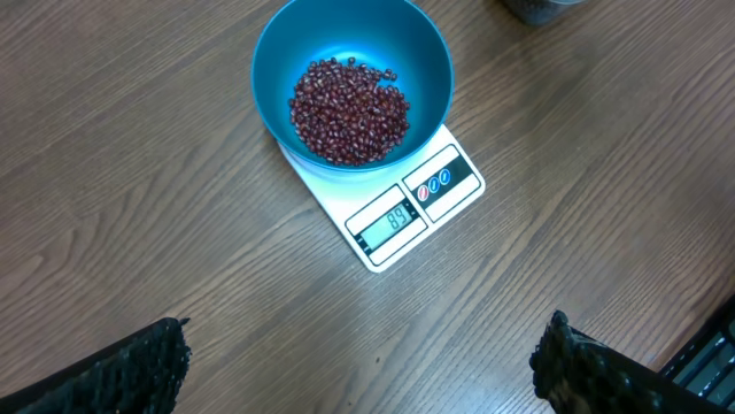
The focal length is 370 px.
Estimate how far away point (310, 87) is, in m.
0.36
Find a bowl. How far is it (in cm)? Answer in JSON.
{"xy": [379, 30], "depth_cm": 35.7}
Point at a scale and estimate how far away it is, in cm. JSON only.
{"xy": [388, 205], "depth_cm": 37.5}
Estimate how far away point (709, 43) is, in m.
0.45
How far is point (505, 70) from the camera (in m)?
0.43
